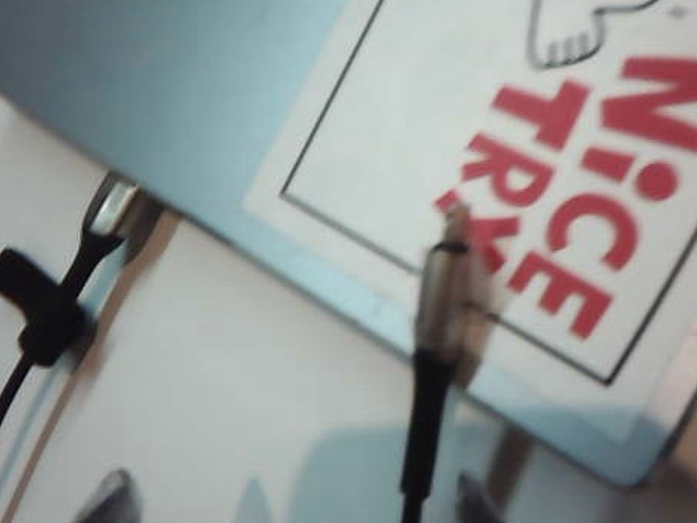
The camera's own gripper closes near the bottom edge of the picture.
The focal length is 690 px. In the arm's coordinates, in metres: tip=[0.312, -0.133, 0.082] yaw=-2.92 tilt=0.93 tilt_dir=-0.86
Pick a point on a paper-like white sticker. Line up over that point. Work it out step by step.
Paper-like white sticker: pixel (575, 118)
Going straight down, the gripper lands at: (406, 490)
Gap right in the image ≈ 0.034 m
Gap up in the image ≈ 0.063 m
Image right, in the arm's axes = (cos(yaw), sin(yaw)) = (cos(-2.92), sin(-2.92)) = (-0.976, -0.220)
Image up, in the arm's axes = (-sin(yaw), cos(yaw)) = (0.220, -0.976)
Move = gap right × image right + gap up × image up = 0.034 × (-0.976, -0.220) + 0.063 × (0.220, -0.976) = (-0.019, -0.069) m
New position = tip + move = (0.312, -0.133) + (-0.019, -0.069) = (0.293, -0.202) m
Length of the move = √((-0.019)² + (-0.069)²) = 0.072 m
Lined up before the move (within 0.02 m)? 0.072 ≥ 0.02, so no
